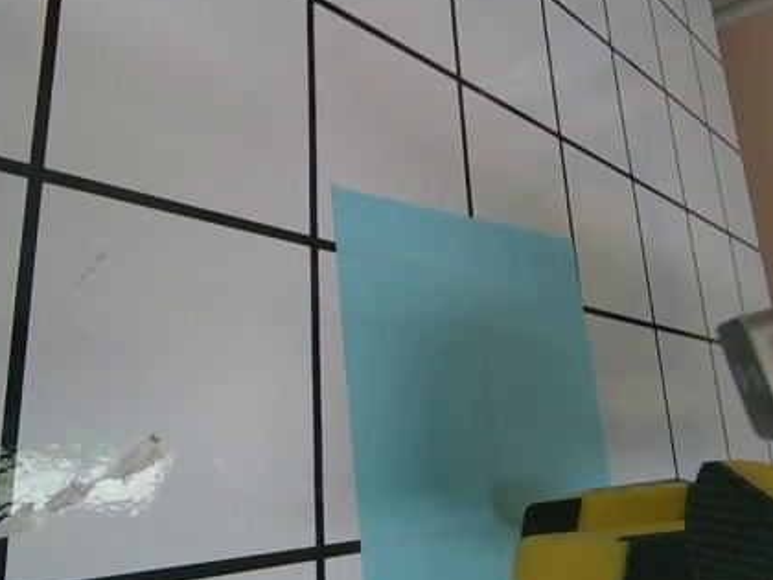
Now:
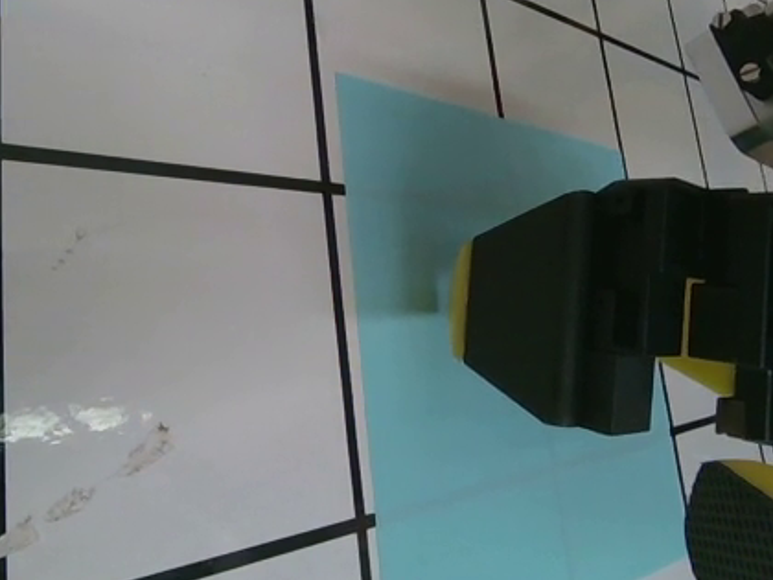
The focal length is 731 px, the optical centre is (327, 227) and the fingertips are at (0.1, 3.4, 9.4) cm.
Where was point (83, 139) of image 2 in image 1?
[115, 173]
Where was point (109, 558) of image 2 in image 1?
[98, 552]
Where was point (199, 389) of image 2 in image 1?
[190, 408]
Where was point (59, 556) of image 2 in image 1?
[54, 544]
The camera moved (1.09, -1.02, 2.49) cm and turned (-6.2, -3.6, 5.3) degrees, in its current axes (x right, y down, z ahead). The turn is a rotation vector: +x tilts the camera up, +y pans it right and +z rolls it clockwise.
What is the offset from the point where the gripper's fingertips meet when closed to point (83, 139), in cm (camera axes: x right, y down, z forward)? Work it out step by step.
Match in image 1: (115, 173)
Lens distortion: small
Without the rotation = (115, 173) rotated by (6.2, 3.6, -5.3) degrees = (154, 112)
Shift in x = 154 − 83 = 71 px
Pixels from centre = 154 − 327 = -173 px
Depth = (focal length × move right − pixels from centre × move ahead) ÷ shift = (731 × 1.09 − (-173) × 2.49) ÷ 71 = (796.79 − (-430.77)) ÷ 71 = 1227.56 ÷ 71 = 17.3 cm
Right of the camera = (x − centre x) × depth ÷ focal length = (83 − 327) × 17.3 ÷ 731 = -5.8 cm
Down from the camera = (y − centre y) × depth ÷ focal length = (139 − 227) × 17.3 ÷ 731 = -2.1 cm
From the fingertips = (right, down, depth) − fingertips = (-5.8, -2.1, 17.3) − (0.1, 3.4, 9.4) = (-5.9, -5.5, 7.9) cm
Between the fingers? no
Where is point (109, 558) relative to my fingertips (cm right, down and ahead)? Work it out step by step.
Match in image 1: (98, 552)
Lens distortion: small
Without the rotation = (98, 552) rotated by (6.2, 3.6, -5.3) degrees = (181, 473)
Shift in y = 473 − 558 = -85 px
Pixels from centre = 473 − 227 = 246 px
Depth = (focal length × move down − pixels from centre × move ahead) ÷ shift = (731 × (-1.02) − 246 × 2.49) ÷ (-85) = (-745.62 − 612.54) ÷ (-85) = -1358.16 ÷ (-85) = 16.0 cm
Right of the camera = (x − centre x) × depth ÷ focal length = (109 − 327) × 16.0 ÷ 731 = -4.8 cm
Down from the camera = (y − centre y) × depth ÷ focal length = (558 − 227) × 16.0 ÷ 731 = 7.2 cm
From the fingertips = (right, down, depth) − fingertips = (-4.8, 7.2, 16.0) − (0.1, 3.4, 9.4) = (-4.9, 3.8, 6.6) cm
Between the fingers? no
